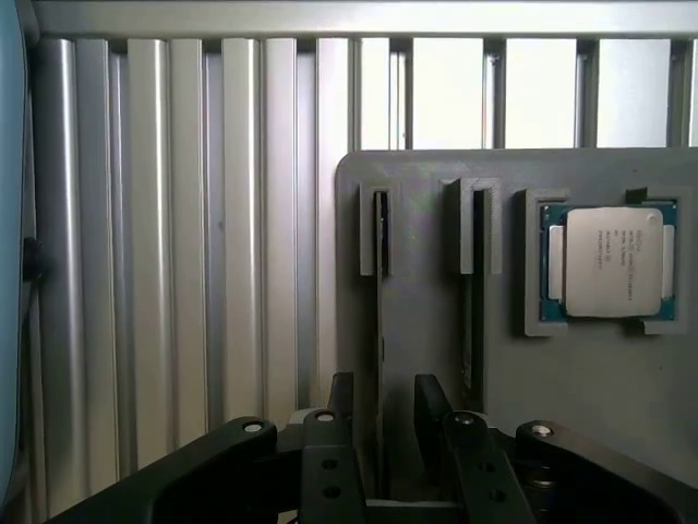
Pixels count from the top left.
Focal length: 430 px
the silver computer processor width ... 4 cm
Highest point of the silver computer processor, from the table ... 2 cm
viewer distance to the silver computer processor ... 16 cm
